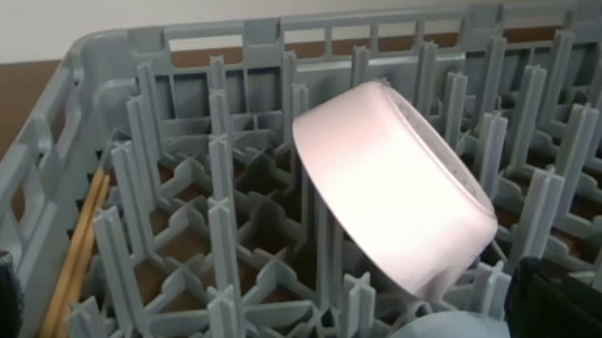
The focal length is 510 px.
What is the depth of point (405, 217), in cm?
21.8
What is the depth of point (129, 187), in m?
0.297
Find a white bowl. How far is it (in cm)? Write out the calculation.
Pixel: (397, 187)
Opposite edges: (323, 103), (466, 268)
Apparent size = √((466 − 323)² + (268 − 103)²) = 218 px
Actual size ≈ 10.1 cm
Distance from the camera = focal length × actual size ÷ apparent size = 510 × 10.1 ÷ 218 = 23.6 cm
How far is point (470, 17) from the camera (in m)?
0.431
